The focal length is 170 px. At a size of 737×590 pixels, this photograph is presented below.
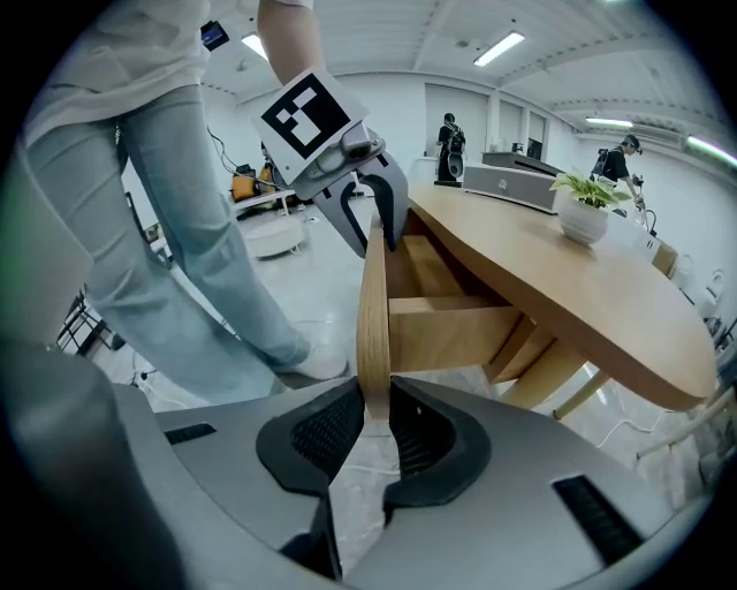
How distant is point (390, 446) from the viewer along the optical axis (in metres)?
0.338

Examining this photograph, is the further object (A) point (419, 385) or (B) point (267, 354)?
(B) point (267, 354)

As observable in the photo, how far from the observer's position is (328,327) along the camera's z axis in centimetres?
64.6

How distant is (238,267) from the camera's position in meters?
0.301

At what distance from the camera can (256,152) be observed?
2.585m

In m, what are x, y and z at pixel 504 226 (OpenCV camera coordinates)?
(0.134, -0.072, 0.152)

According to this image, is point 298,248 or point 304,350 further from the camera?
point 298,248

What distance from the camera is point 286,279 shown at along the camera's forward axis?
936 mm

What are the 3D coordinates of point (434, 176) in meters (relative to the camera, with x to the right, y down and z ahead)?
(1.155, -2.357, 2.997)

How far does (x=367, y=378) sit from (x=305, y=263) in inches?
43.73

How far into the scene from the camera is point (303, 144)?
4.47 inches

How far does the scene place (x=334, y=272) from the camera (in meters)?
0.963

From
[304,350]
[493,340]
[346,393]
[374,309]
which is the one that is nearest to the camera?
[346,393]

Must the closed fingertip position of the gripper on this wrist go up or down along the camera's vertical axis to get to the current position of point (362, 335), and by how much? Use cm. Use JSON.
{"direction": "up", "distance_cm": 3.0}

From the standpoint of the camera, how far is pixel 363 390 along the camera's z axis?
94 millimetres

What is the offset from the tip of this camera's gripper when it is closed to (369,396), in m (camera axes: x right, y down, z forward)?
(0.002, 0.008, -0.011)

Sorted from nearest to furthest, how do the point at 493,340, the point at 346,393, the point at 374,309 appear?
the point at 346,393 → the point at 374,309 → the point at 493,340

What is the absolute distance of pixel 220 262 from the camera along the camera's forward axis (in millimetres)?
268

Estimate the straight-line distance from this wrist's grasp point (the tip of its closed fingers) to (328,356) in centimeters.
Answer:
42.8

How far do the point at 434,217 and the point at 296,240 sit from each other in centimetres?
128.6

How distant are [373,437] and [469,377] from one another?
0.300 metres

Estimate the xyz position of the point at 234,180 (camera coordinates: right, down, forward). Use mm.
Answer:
(-2714, -2181, 2401)

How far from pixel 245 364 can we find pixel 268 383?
7.3cm

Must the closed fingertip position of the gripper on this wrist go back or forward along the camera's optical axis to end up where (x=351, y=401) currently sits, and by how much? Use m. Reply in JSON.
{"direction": "back", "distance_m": 0.020}

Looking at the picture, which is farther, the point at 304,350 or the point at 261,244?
the point at 261,244

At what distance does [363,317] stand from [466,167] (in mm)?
498

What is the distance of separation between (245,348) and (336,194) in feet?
1.261
